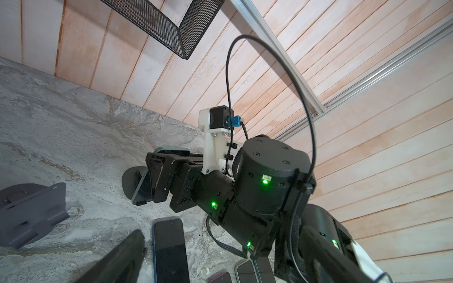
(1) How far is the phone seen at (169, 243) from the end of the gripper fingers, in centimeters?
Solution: 31.7 cm
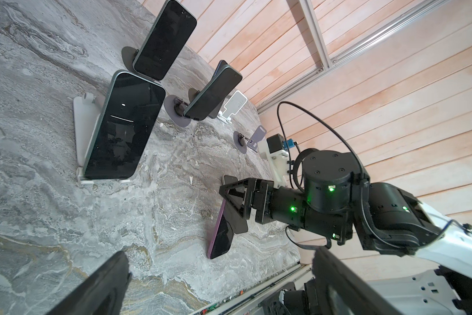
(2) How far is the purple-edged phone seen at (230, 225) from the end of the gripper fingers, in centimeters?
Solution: 33.2 cm
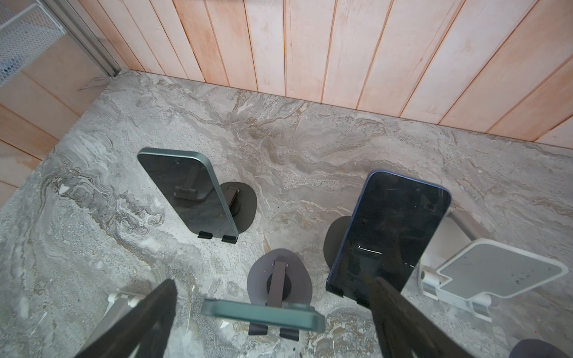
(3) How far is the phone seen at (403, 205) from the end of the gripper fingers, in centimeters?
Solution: 15.7 cm
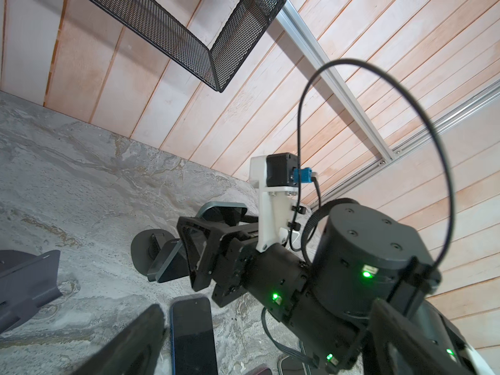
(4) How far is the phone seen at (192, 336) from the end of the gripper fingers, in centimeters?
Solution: 32.8 cm
